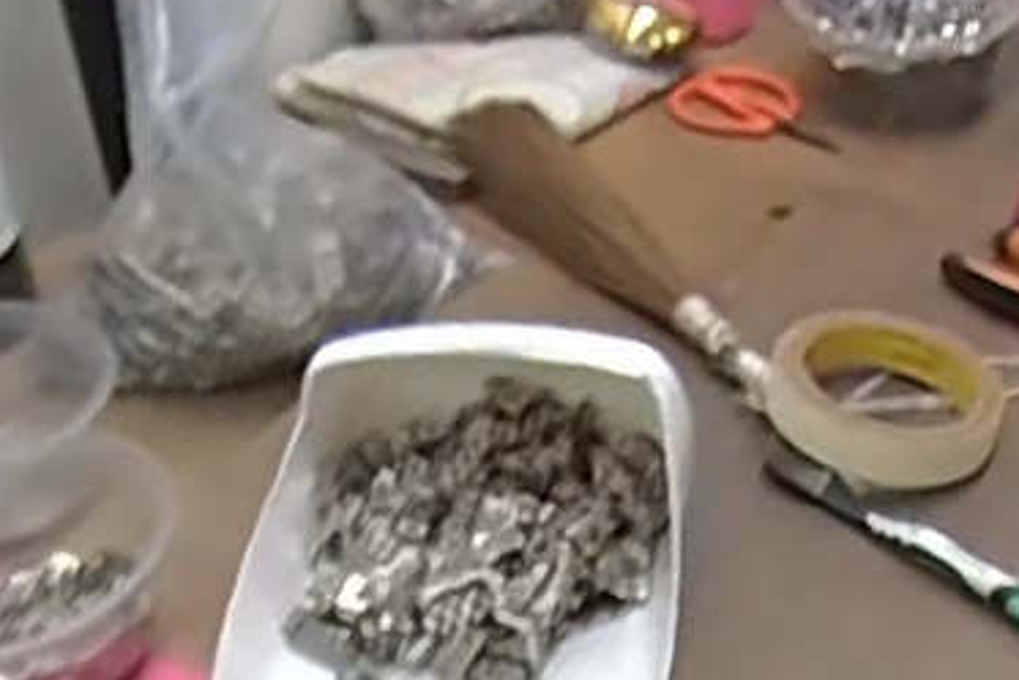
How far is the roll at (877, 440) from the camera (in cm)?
68.9
